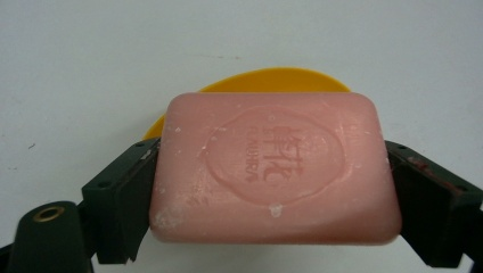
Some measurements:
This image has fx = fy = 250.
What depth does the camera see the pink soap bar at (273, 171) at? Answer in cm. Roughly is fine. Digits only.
7
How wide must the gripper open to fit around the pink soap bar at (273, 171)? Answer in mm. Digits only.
48
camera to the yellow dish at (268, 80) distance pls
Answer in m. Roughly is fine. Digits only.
0.14
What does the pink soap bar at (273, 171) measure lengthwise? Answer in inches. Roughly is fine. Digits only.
3
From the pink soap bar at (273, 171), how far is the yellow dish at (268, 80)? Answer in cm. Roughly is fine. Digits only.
8
